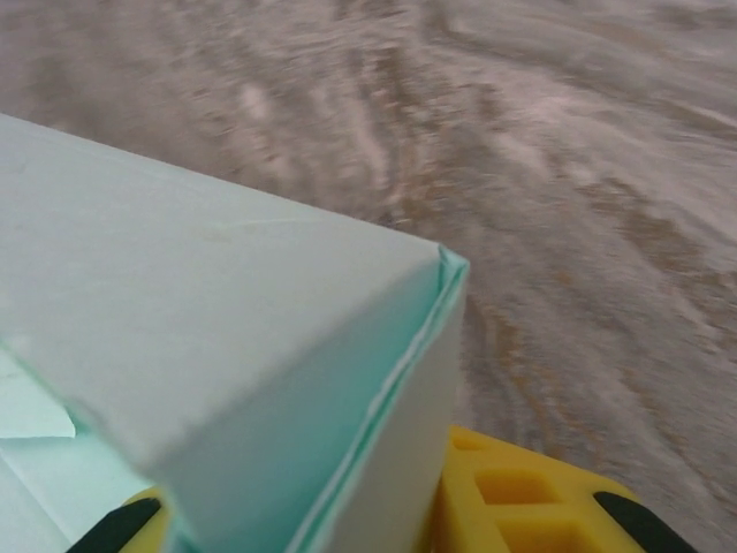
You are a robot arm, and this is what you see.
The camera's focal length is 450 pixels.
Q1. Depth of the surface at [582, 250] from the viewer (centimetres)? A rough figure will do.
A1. Around 21 centimetres

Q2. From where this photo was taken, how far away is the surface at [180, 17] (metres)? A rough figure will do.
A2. Around 0.31 metres

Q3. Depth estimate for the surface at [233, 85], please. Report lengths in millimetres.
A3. Around 272 millimetres

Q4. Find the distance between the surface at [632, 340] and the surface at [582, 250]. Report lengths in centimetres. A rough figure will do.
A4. Around 5 centimetres

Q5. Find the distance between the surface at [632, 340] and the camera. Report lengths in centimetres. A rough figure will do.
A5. Around 19 centimetres

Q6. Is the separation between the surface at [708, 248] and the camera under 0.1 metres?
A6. Nope

